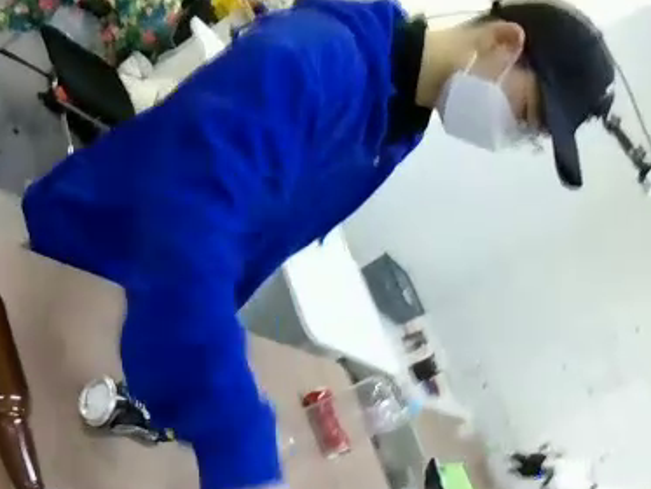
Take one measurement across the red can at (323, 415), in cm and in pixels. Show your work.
True size ≈ 12.6 cm
Edges: (314, 390), (338, 455)
Size in pixels = √((338 − 314)² + (455 − 390)²) = 69 px
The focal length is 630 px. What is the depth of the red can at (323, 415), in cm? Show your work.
Distance from the camera = focal length × true size / size in pixels = 630 × 12.6 / 69 = 115.0 cm
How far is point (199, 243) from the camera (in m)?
0.576
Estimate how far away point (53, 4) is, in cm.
190.5
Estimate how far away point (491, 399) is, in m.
3.608
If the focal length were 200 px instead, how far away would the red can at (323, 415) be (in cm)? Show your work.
Distance from the camera = focal length × true size / size in pixels = 200 × 12.6 / 69 = 36.5 cm
